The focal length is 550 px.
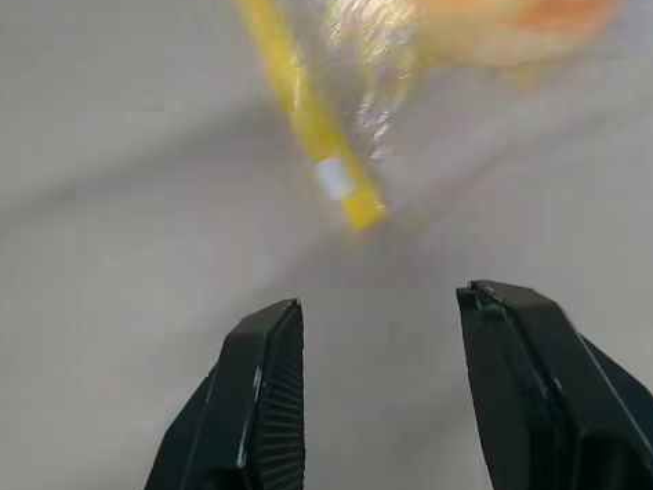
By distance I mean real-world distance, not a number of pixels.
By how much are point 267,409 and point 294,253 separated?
0.066 m

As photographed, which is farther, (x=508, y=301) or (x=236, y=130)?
(x=236, y=130)

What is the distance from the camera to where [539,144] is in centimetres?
15.4

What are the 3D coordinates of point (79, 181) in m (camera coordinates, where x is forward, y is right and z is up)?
(0.131, -0.058, 0.015)

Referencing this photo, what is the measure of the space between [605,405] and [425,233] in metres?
0.082

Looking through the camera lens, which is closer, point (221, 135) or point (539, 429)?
point (539, 429)

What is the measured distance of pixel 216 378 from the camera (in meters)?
0.070

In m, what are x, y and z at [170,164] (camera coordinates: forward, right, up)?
(0.135, -0.038, 0.020)

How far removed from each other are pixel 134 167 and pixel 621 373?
113mm

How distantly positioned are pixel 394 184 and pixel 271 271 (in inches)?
1.55

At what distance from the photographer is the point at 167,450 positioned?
62mm

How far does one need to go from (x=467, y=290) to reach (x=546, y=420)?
0.114 feet

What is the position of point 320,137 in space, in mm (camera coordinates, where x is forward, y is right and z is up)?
(142, -1, 28)

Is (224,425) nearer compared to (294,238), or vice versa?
(224,425)

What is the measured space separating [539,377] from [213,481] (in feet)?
0.131

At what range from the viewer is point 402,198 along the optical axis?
0.142 meters

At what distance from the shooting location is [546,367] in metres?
0.065

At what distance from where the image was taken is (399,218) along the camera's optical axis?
0.140m

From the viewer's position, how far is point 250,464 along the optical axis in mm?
61

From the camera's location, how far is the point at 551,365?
0.065 meters

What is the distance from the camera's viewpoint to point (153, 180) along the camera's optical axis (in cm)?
13.4
